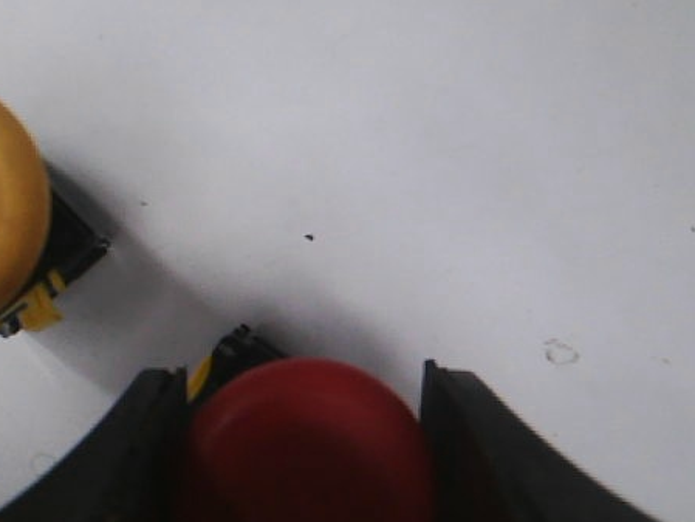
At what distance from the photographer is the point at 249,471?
0.103 m

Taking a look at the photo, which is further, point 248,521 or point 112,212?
point 112,212

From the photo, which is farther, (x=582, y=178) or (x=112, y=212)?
(x=582, y=178)

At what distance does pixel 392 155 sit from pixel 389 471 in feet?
0.331

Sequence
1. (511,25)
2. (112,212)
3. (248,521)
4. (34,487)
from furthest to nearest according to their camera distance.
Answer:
(511,25)
(112,212)
(248,521)
(34,487)

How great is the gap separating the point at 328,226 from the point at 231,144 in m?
0.031

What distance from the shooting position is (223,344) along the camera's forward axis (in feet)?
0.522

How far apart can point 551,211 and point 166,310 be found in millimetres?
100

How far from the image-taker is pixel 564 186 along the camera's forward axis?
199 millimetres

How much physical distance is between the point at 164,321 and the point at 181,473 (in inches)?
3.05

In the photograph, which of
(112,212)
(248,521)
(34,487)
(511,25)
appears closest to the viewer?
(34,487)

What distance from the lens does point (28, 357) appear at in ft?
0.562

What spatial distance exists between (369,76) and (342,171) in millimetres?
25

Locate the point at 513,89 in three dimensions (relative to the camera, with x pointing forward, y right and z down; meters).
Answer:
(0.197, 0.042, -0.044)

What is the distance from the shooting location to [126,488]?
0.279 ft

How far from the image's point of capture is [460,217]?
0.635 feet

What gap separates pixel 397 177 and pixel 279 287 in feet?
0.132

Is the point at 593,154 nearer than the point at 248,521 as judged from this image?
No

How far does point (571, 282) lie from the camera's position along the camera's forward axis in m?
0.199

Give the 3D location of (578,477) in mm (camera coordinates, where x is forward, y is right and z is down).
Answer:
(89, 26, 25)

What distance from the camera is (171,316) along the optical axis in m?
0.178

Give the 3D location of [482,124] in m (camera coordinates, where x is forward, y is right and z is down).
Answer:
(0.195, 0.034, -0.035)

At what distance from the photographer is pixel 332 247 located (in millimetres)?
187
